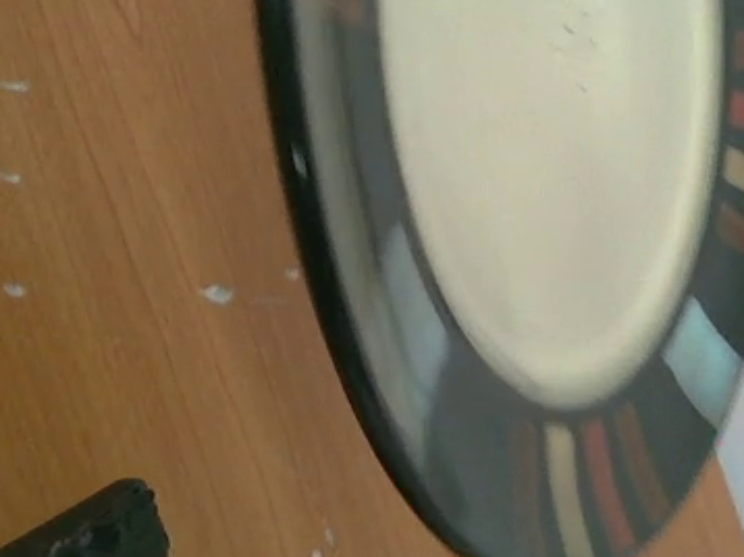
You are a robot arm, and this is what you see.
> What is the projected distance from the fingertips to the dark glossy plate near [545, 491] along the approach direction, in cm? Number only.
3.9
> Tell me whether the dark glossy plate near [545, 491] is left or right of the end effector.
right
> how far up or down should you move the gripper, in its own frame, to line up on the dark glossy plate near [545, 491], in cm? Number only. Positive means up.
-3.4
